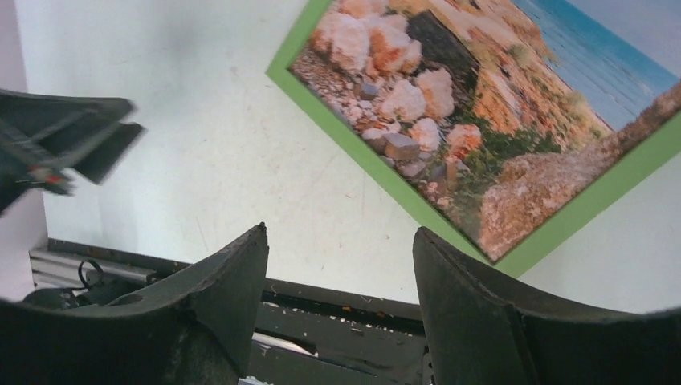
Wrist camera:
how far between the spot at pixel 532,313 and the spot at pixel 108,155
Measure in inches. 13.9
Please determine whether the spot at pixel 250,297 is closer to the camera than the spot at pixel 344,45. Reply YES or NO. YES.
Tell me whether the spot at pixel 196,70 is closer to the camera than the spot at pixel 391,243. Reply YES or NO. NO.
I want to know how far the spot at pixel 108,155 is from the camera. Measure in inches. 12.2
